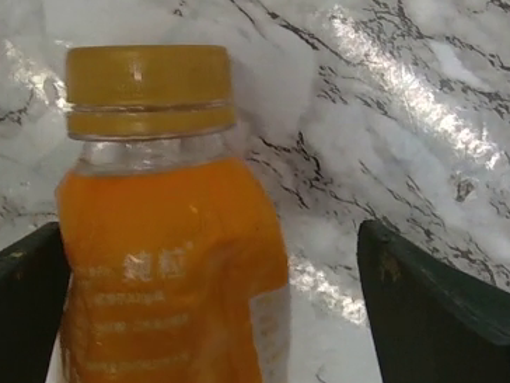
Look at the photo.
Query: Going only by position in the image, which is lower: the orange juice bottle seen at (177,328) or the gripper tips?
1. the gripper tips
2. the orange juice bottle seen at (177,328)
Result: 2
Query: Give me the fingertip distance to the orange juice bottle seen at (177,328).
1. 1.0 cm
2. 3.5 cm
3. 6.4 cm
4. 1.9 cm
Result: 2
